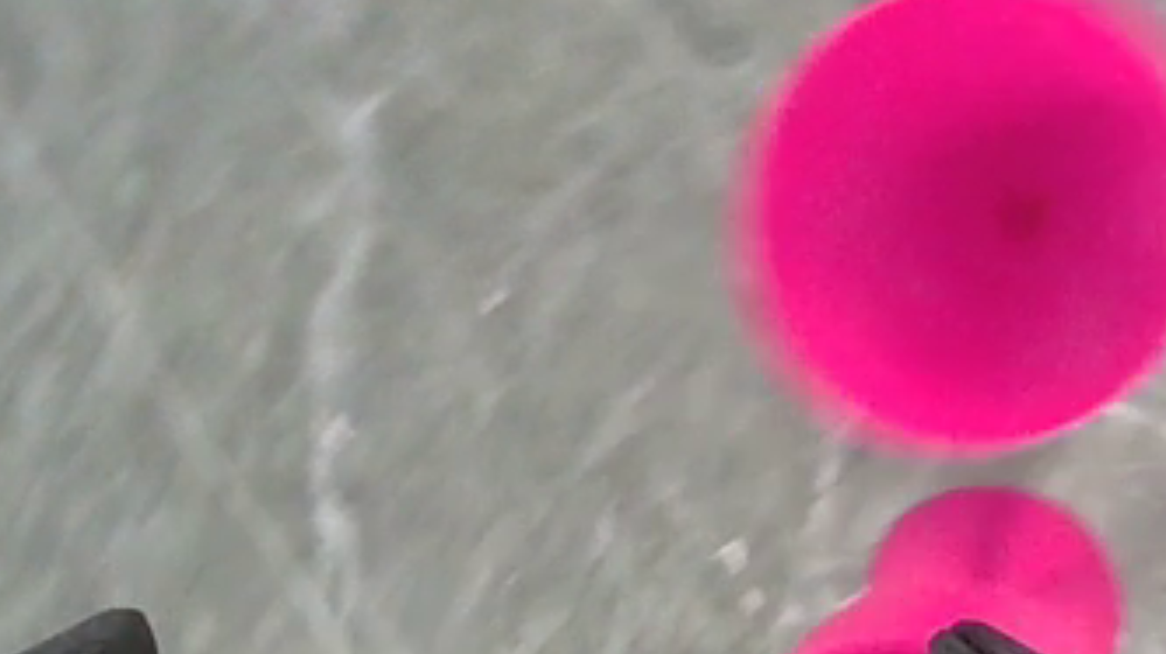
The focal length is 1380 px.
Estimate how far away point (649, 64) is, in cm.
42.1
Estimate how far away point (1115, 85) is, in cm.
22.6
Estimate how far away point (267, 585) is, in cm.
50.5
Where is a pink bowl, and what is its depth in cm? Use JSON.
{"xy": [982, 204], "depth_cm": 24.7}
